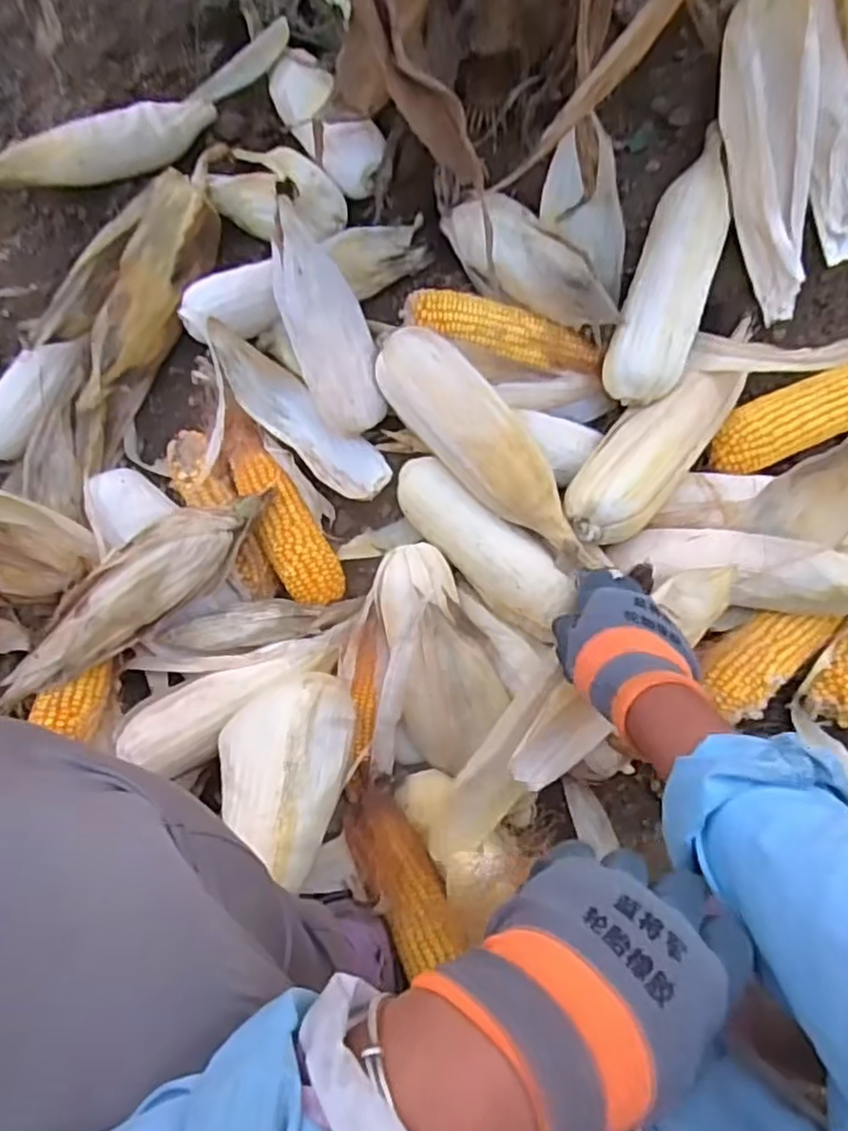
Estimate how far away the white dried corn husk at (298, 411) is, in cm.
62.7
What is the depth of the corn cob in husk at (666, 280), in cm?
57.3
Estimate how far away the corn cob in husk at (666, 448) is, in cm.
56.8
